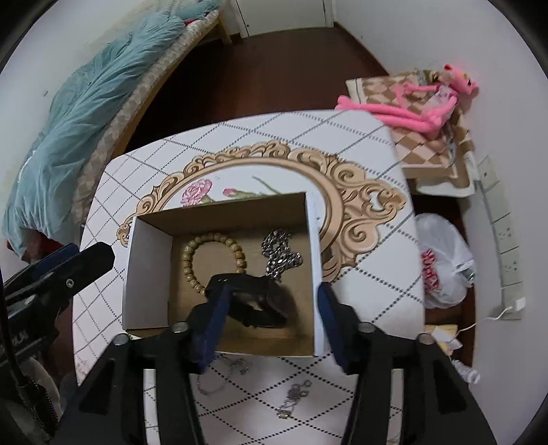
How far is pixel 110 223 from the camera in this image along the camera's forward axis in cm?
29.5

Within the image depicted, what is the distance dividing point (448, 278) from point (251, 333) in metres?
0.49

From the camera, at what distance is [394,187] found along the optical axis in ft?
0.71

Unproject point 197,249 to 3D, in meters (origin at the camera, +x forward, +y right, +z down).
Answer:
(0.237, -0.088, 0.020)

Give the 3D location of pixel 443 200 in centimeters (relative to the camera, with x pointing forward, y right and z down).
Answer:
(55.8, 59.6, -11.3)

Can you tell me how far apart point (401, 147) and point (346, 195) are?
423 mm

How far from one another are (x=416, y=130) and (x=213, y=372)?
739mm

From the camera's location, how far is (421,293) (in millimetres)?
175

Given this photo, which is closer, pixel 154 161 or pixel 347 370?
pixel 347 370

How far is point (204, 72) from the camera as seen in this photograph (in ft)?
4.10

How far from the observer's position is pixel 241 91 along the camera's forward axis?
103.9 centimetres

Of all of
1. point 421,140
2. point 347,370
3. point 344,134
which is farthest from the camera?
point 421,140

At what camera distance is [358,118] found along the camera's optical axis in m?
0.26

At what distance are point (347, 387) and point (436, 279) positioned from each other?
1.309 feet

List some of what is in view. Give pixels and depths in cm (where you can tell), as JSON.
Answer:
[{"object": "plastic bag", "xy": [442, 267], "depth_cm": 39.3}, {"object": "wooden bead bracelet", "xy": [214, 262]}, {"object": "pink plush toy", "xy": [435, 118], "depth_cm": 35.3}, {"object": "open cardboard box", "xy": [313, 233], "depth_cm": 14.5}, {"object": "silver chain", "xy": [281, 255]}, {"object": "table", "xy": [384, 294], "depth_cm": 18.4}]

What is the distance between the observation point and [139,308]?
0.580 feet

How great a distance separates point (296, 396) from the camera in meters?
0.17

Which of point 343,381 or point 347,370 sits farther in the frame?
point 343,381
